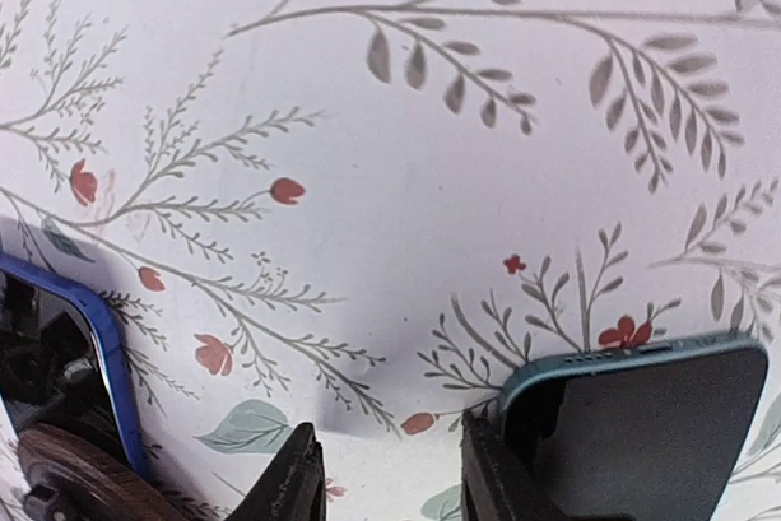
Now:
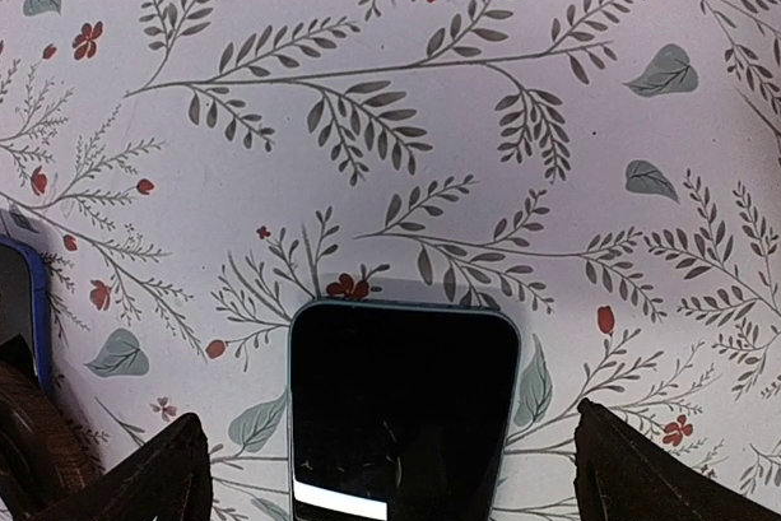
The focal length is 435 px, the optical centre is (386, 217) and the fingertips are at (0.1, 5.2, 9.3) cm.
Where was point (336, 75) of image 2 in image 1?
[627, 18]
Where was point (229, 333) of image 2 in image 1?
[444, 403]
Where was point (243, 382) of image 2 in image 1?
[457, 459]
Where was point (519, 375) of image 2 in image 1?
[763, 406]
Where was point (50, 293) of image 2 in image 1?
[127, 347]
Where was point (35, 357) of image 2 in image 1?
[118, 430]
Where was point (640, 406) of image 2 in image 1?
out of view
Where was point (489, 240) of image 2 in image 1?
out of view
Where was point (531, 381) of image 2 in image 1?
[774, 411]
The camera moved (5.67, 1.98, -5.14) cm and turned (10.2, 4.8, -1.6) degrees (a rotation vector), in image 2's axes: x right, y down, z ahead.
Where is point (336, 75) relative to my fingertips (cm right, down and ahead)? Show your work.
Match in image 1: (627, 18)
Lens distortion: too large to triangulate
Depth by eye ≈ 13.0 cm
Right of the camera ≈ -1.5 cm
Down from the camera ≈ -4.4 cm
Offset = (right, down, depth) - fingertips = (-1.5, -4.4, 13.0) - (0.1, 5.2, 9.3) = (-1.6, -9.6, 3.7) cm
Between the fingers? no
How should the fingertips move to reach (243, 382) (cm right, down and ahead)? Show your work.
Match in image 1: (457, 459)
Lens distortion: significant, but it mostly cancels in the depth
Corrected for the turn = (457, 459) rotated by (-10.2, -4.8, 1.6) degrees = (418, 571)
Parallax in y = 571 - 382 = 189 px
Pixels from centre = 571 - 217 = 354 px
Depth = (focal length · move down - pixels from centre · move ahead) / parallax = (435 · 1.98 - 354 · (-5.14)) / 189 = (861.3 - (-1819.56)) / 189 = 2680.86 / 189 = 14.2 cm
Right of the camera ≈ -5.1 cm
Down from the camera ≈ 5.9 cm
Offset = (right, down, depth) - fingertips = (-5.1, 5.9, 14.2) - (0.1, 5.2, 9.3) = (-5.2, 0.7, 4.9) cm
Between the fingers? no
